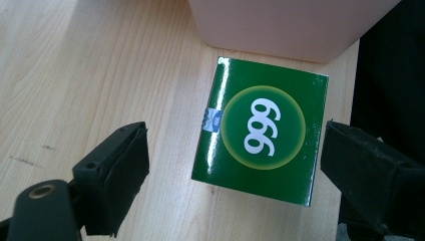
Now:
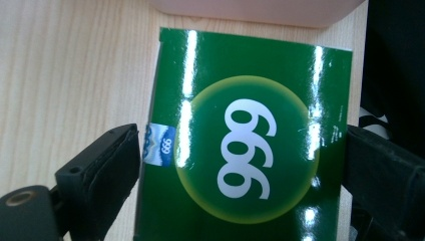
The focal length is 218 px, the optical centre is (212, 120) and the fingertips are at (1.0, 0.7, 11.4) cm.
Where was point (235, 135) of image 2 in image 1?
[256, 118]
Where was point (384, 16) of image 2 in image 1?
[371, 59]
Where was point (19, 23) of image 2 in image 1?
[114, 47]
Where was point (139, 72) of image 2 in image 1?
[190, 84]
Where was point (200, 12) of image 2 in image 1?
[236, 47]
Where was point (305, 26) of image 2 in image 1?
[310, 61]
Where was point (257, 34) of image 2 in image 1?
[275, 64]
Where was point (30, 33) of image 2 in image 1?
[120, 54]
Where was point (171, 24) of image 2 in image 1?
[215, 53]
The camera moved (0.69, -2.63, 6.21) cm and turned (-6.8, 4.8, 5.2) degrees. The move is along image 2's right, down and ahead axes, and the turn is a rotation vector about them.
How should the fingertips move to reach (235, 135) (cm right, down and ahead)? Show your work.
Match in image 1: (256, 118)
Lens distortion: small
Without the rotation = (256, 118) rotated by (6.8, -4.8, -5.2) degrees = (236, 89)
Parallax in y = 89 - 135 = -46 px
Pixels from centre = 89 - 120 = -31 px
Depth = (focal length * move down - pixels from centre * move ahead) / parallax = (218 * (-2.63) - (-31) * 6.21) / (-46) = (-573.34 - (-192.51)) / (-46) = -380.83 / (-46) = 8.3 cm
Right of the camera = (x - centre x) * depth / focal length = (235 - 212) * 8.3 / 218 = 0.9 cm
Down from the camera = (y - centre y) * depth / focal length = (135 - 120) * 8.3 / 218 = 0.6 cm
Offset = (right, down, depth) - fingertips = (0.9, 0.6, 8.3) - (1.0, 0.7, 11.4) = (-0.1, -0.1, -3.1) cm
If I closed now, would that point be between the fingertips? maybe
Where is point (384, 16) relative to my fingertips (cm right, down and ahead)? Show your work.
Match in image 1: (371, 59)
Lens distortion: small
Without the rotation = (371, 59) rotated by (6.8, -4.8, -5.2) degrees = (344, 21)
Parallax in x = 344 - 384 = -40 px
Pixels from centre = 344 - 212 = 132 px
Depth = (focal length * move right - pixels from centre * move ahead) / parallax = (218 * 0.69 - 132 * 6.21) / (-40) = (150.42 - 819.72) / (-40) = -669.3 / (-40) = 16.7 cm
Right of the camera: about 13.3 cm
Down from the camera: about -8.1 cm
Offset = (right, down, depth) - fingertips = (13.3, -8.1, 16.7) - (1.0, 0.7, 11.4) = (12.3, -8.8, 5.3) cm
If I closed now, would that point be between the fingertips? no
